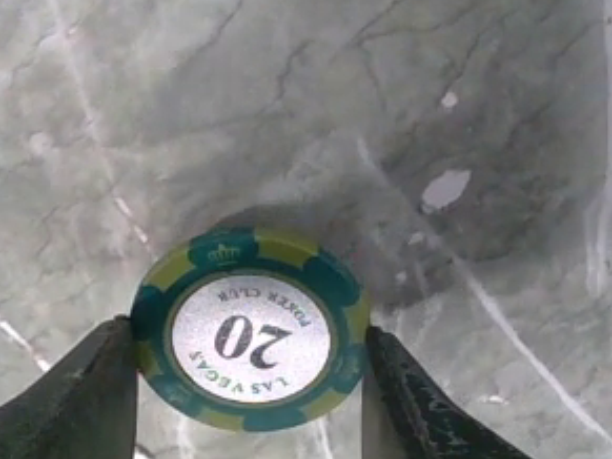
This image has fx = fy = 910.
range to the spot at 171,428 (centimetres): 18
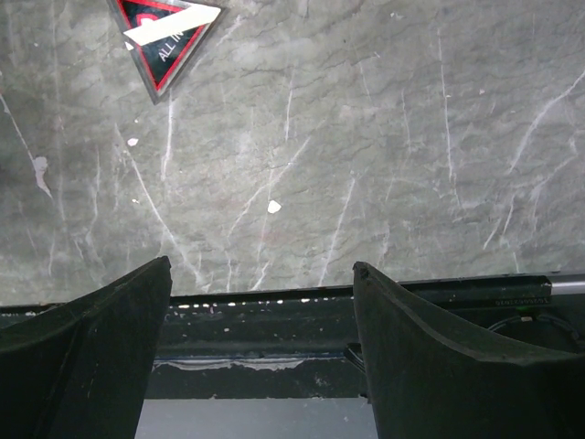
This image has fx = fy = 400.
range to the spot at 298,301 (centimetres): 32
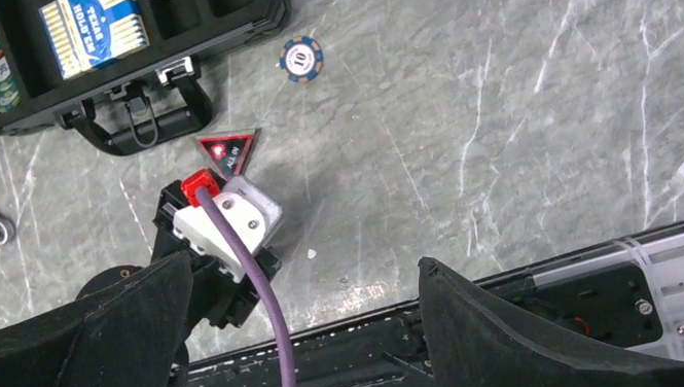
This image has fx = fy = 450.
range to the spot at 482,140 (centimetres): 39
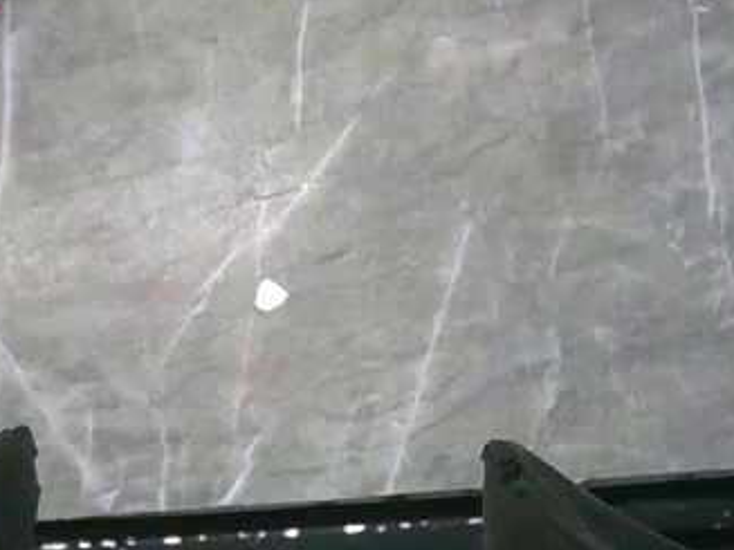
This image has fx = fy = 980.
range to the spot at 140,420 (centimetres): 30
